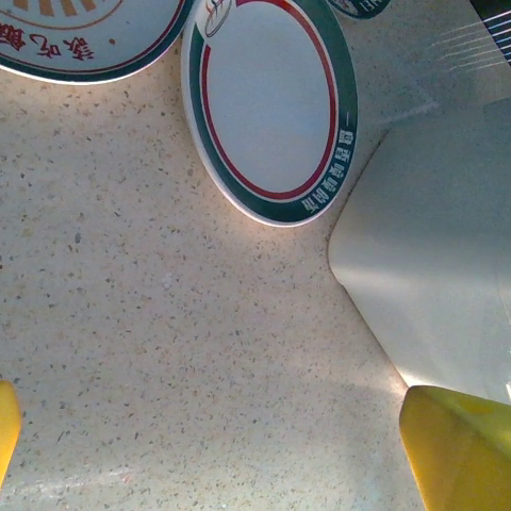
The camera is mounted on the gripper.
The plate at (269,84): how far in front of the fingers, along the direction the hand points, in mm? No need to be exact. Say it as you would aloud.
Two hundred fifty-nine millimetres
Before grasping the plate at (269,84), does the gripper need to go left?
No
